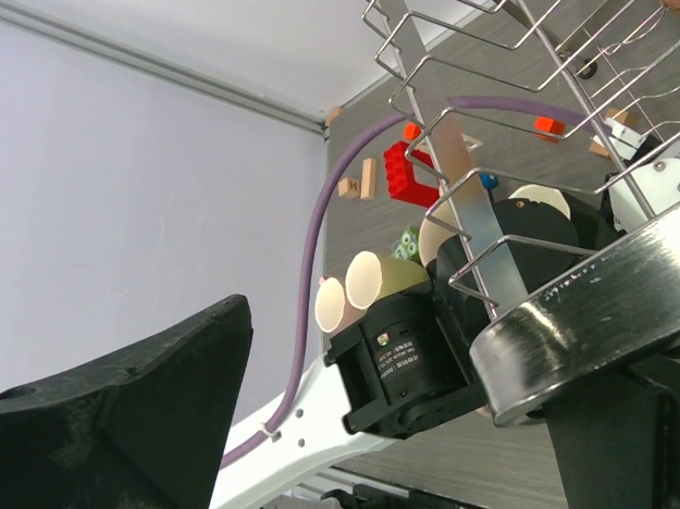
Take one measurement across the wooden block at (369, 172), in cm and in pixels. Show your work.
Real size ≈ 7.9 cm
Edges: (367, 200), (371, 157)
Size in the image = √((371 - 367)² + (200 - 157)²) = 43 px
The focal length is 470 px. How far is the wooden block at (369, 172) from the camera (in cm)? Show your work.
Distance from the camera = focal length · real size / size in the image = 470 · 7.9 / 43 = 86.3 cm
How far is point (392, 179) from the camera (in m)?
0.562
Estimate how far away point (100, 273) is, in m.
0.780
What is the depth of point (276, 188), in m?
1.021
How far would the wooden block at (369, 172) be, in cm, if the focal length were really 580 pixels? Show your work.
Distance from the camera = focal length · real size / size in the image = 580 · 7.9 / 43 = 106.6 cm
